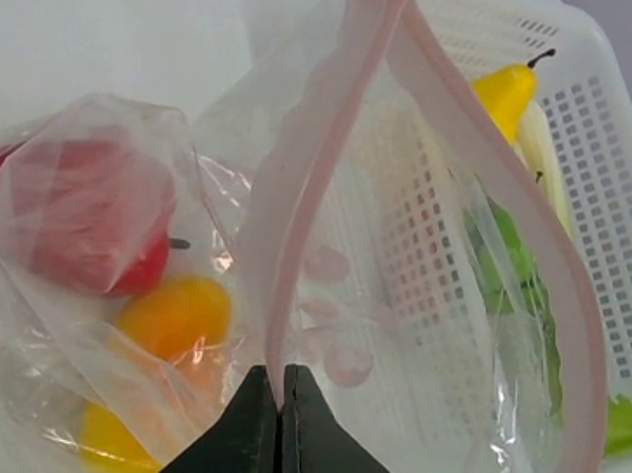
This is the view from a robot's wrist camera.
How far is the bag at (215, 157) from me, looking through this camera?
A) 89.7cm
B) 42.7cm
B
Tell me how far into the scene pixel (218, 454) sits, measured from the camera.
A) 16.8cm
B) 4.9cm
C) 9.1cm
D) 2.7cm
C
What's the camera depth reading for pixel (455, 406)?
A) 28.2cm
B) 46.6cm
B
